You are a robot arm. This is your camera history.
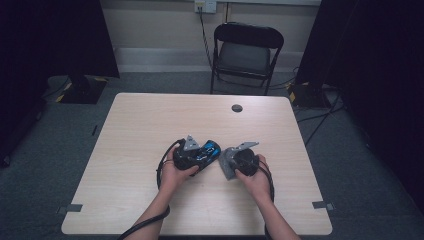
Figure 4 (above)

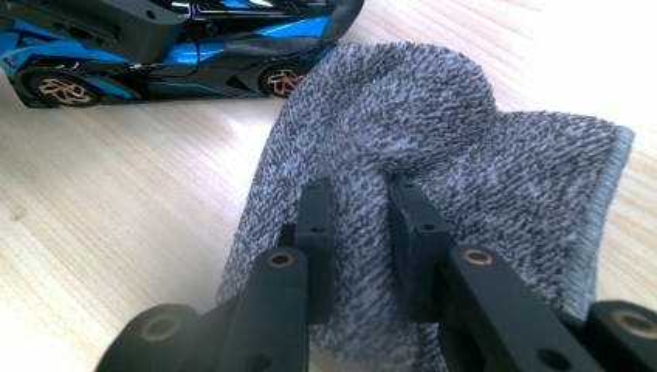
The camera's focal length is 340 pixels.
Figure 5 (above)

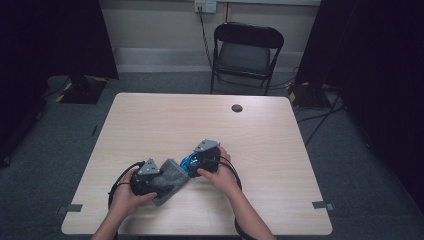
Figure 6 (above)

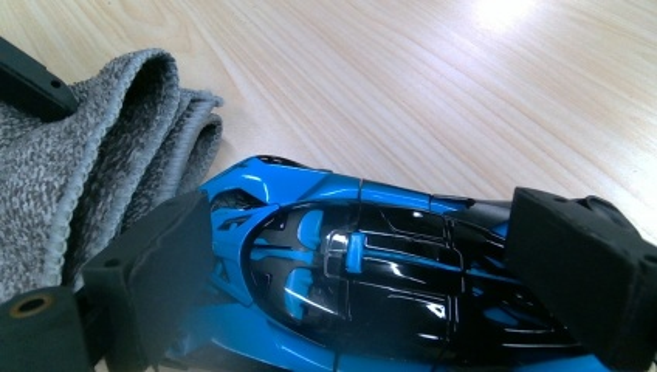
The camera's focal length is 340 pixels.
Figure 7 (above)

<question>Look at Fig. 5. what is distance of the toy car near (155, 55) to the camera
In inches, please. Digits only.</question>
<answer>5</answer>
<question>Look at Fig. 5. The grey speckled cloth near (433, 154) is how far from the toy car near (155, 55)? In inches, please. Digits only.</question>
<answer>4</answer>
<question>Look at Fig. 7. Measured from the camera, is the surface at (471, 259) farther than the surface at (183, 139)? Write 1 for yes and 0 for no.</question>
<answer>0</answer>
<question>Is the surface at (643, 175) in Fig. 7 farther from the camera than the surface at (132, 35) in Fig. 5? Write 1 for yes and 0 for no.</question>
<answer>1</answer>
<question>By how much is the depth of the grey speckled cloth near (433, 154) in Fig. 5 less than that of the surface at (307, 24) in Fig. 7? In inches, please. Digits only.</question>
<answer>5</answer>
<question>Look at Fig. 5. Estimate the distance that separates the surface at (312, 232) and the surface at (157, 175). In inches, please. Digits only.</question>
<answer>4</answer>
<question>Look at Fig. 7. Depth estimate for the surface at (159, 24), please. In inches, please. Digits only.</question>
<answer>8</answer>
